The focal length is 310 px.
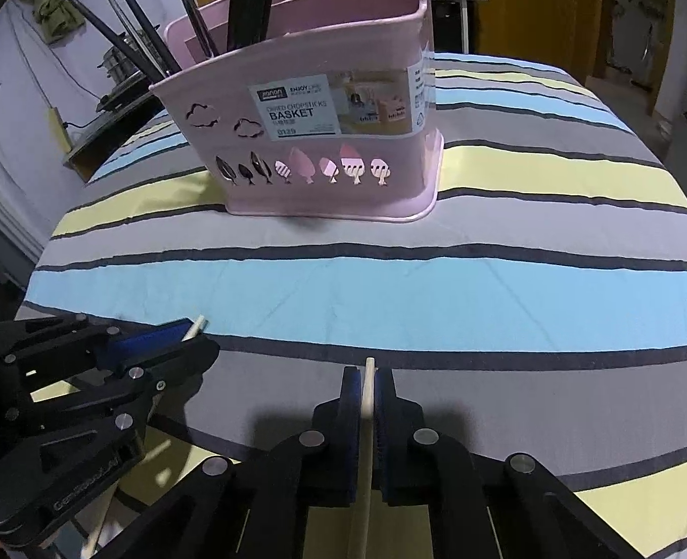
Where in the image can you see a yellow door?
(533,5)

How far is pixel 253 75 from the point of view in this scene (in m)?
0.111

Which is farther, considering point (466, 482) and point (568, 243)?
point (568, 243)

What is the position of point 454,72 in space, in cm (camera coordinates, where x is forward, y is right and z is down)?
(28.8, 12.4, -24.6)

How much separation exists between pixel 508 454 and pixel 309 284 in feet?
0.386

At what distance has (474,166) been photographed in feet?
0.583

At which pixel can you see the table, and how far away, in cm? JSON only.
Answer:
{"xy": [517, 293], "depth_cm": 12.4}

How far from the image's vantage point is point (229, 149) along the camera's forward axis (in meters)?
0.160

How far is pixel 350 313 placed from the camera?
13.9cm

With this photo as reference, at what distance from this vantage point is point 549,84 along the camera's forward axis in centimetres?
24.7

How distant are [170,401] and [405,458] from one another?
0.416 feet

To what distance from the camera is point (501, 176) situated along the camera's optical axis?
0.551 feet

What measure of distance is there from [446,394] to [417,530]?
5.6cm

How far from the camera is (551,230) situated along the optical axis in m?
0.137

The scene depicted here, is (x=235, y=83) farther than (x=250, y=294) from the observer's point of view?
No

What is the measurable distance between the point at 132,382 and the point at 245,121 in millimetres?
131

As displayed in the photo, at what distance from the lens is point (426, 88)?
4.76 inches

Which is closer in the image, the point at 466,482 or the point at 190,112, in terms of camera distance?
the point at 466,482

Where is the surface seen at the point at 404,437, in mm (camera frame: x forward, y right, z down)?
(77, 16, 43)
